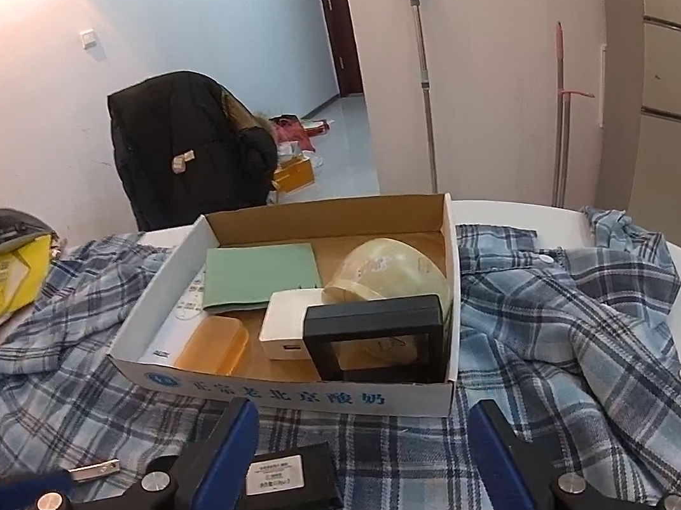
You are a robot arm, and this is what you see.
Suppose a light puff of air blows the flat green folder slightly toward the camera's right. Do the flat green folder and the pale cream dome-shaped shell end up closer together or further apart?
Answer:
closer together
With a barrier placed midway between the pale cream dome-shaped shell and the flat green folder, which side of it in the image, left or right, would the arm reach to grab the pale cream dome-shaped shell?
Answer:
right
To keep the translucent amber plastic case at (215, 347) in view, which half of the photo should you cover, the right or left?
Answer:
right
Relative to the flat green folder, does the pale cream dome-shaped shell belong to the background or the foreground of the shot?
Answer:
the foreground
